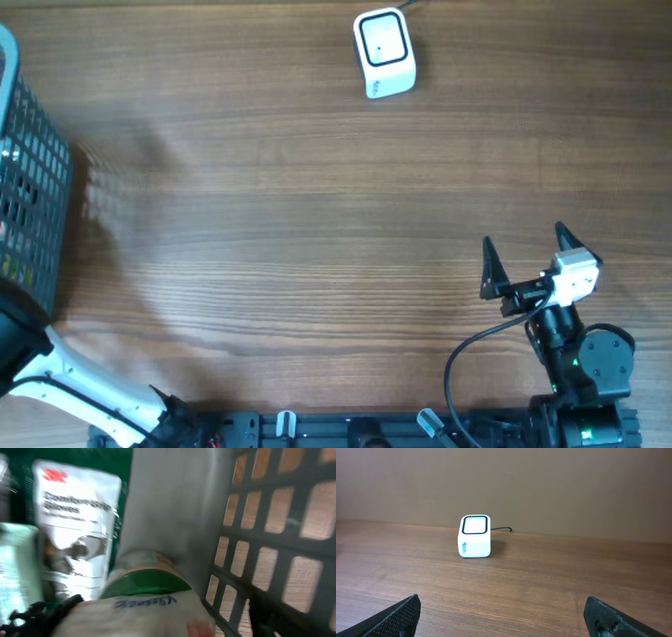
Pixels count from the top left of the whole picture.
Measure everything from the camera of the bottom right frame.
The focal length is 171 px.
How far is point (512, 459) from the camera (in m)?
0.523
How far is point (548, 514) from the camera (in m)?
0.578
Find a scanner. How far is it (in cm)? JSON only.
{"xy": [476, 536], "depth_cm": 45.9}
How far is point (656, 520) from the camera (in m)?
0.519
